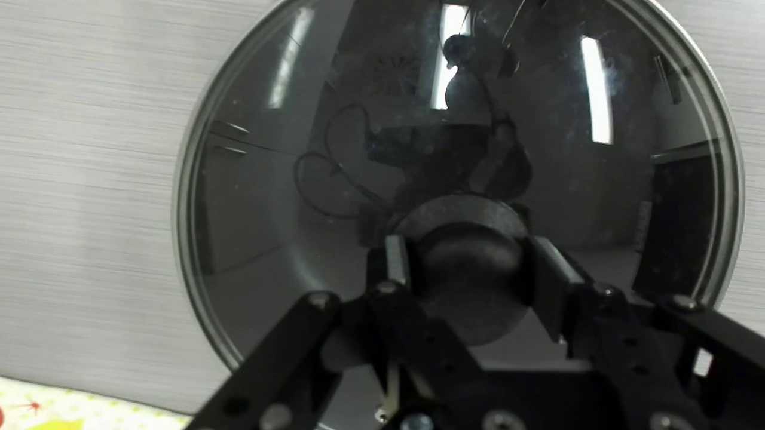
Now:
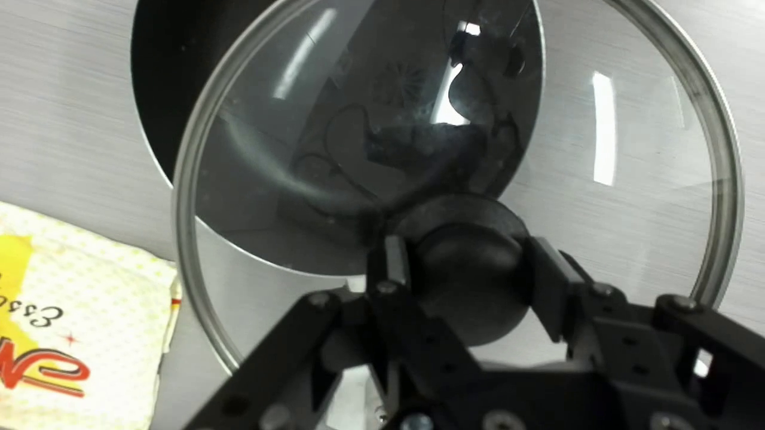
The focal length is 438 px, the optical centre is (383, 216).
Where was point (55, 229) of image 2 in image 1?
[107, 405]
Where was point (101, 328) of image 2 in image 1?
out of view
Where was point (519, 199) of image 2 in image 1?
hidden
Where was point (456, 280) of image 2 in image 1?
moved
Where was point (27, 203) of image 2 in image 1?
[74, 379]
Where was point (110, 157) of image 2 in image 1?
[164, 318]
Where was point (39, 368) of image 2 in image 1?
out of view
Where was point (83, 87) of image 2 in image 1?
[130, 246]
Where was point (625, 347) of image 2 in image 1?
on the gripper
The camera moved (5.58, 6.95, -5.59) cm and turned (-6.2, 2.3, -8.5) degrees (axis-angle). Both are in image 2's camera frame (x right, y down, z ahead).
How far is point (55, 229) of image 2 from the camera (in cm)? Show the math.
Same point in image 1: (107, 405)
Lens distortion: small
With the camera's turn undone = (107, 405) rotated by (6.2, -2.3, 8.5) degrees = (71, 312)
Disparity in y = 312 − 229 = 83 px
Pixels from centre = 312 − 216 = 96 px
Depth = (focal length × move down − pixels from centre × move ahead) / disparity = (438 × 6.95 − 96 × (-5.59)) / 83 = (3044.1 − (-536.64)) / 83 = 3580.74 / 83 = 43.1 cm
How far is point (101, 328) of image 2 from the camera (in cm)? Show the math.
Same point in image 1: out of view, so can't triangulate
Depth ≈ 47.7 cm
